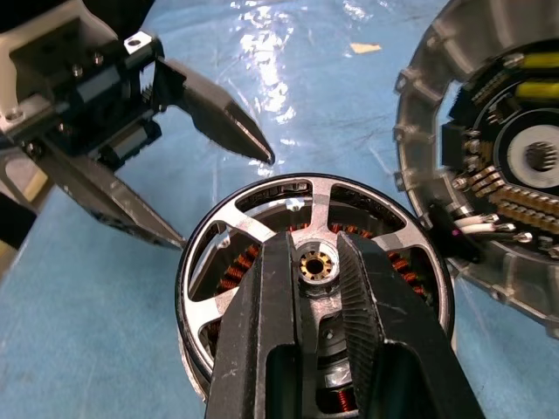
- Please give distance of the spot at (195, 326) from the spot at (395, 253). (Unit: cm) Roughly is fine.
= 6
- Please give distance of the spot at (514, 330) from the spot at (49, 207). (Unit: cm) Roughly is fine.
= 29
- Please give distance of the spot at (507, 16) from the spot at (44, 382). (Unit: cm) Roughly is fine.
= 21
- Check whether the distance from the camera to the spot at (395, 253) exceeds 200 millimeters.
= nope
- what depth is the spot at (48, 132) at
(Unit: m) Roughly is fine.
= 0.14
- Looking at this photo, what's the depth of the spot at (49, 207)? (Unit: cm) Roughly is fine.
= 25
